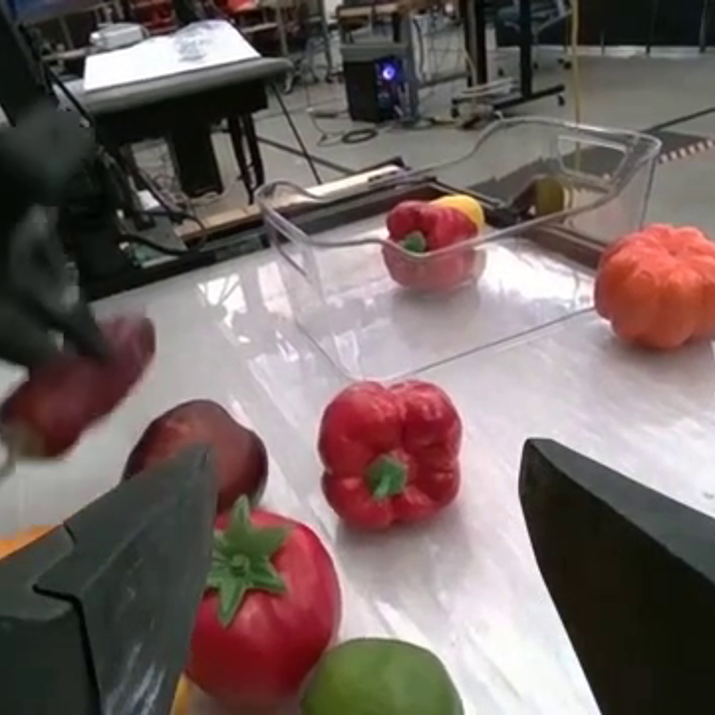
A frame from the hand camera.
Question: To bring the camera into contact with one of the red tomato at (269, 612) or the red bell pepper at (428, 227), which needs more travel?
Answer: the red bell pepper

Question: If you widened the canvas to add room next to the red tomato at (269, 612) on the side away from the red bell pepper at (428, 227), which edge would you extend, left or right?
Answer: left

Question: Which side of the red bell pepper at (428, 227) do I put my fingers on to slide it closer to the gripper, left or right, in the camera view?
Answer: right

